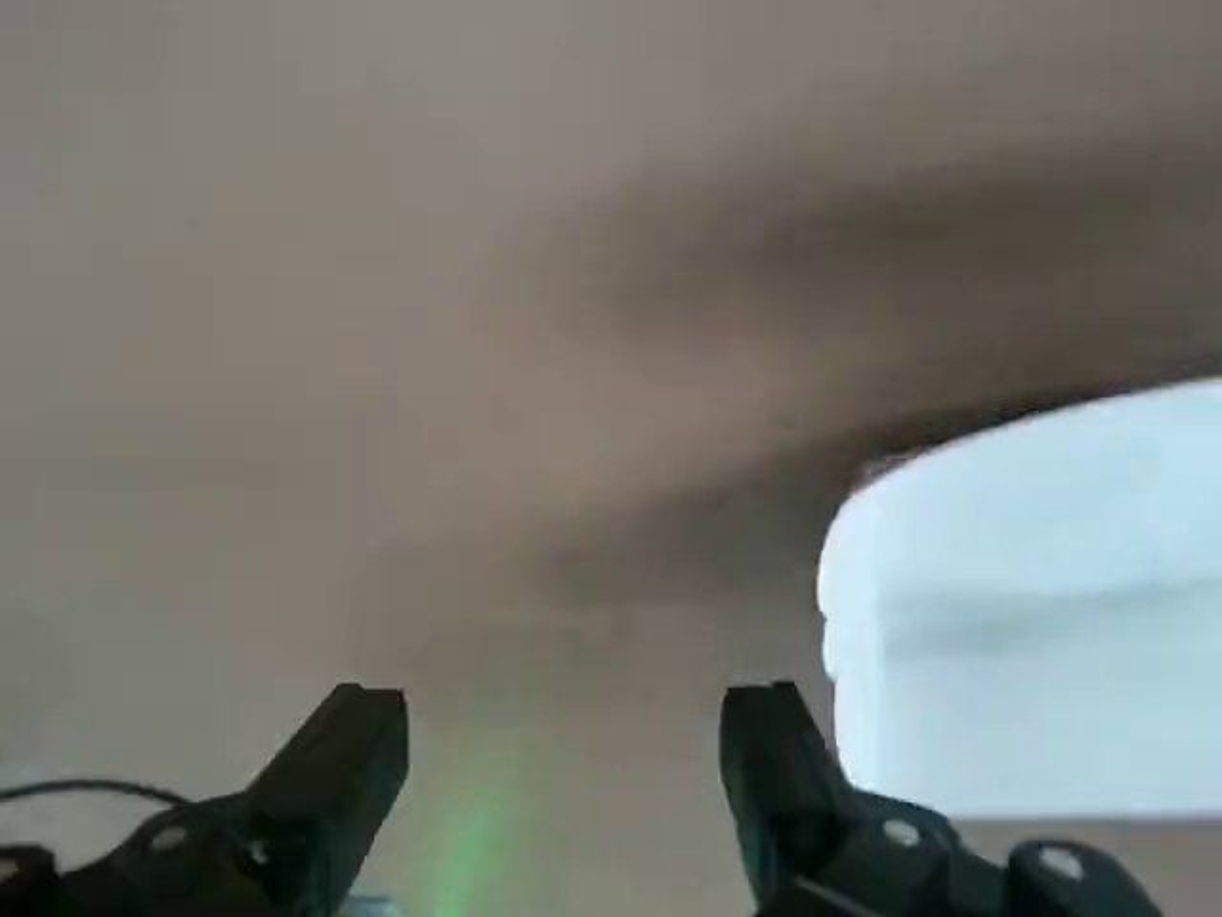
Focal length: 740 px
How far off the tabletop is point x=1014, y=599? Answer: 0.0 inches
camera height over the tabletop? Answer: 6.6 inches
